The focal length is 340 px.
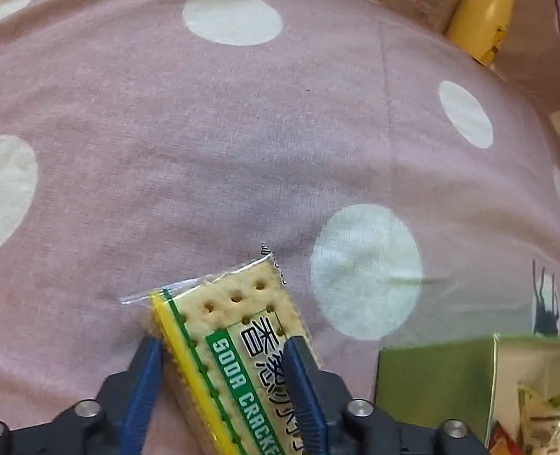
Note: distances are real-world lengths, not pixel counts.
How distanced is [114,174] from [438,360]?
16.2 centimetres

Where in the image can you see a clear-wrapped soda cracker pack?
[236,376]

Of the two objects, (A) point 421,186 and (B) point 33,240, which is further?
(A) point 421,186

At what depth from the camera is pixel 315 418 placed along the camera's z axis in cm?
7.6

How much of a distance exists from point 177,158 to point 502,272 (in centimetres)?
22.9

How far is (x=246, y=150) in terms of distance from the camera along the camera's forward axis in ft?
0.549

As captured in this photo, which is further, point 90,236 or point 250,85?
point 250,85

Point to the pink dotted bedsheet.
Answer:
[117, 132]

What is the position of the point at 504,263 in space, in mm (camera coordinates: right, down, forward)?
(170, 22, 209)

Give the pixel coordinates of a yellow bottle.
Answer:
(486, 12)

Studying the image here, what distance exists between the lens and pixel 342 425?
2.87 inches

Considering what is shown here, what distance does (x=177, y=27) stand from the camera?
18.4 centimetres

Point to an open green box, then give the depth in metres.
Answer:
(432, 376), 0.114 metres

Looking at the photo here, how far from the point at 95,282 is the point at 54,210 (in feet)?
0.133

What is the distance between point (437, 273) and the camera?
18.2cm

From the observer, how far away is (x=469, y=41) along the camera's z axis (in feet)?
1.019

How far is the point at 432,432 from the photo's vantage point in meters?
0.072

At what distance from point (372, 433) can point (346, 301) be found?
0.091 meters

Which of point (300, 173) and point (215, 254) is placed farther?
point (300, 173)

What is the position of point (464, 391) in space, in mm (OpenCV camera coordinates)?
(68, 55, 96)

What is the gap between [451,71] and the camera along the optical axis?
0.275m
